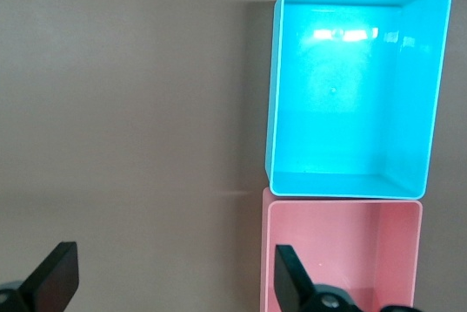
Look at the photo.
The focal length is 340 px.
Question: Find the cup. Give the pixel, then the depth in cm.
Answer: I'd need a view that shows the cup, and this one doesn't.

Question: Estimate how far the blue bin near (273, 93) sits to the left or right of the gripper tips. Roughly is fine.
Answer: 13 centimeters to the right

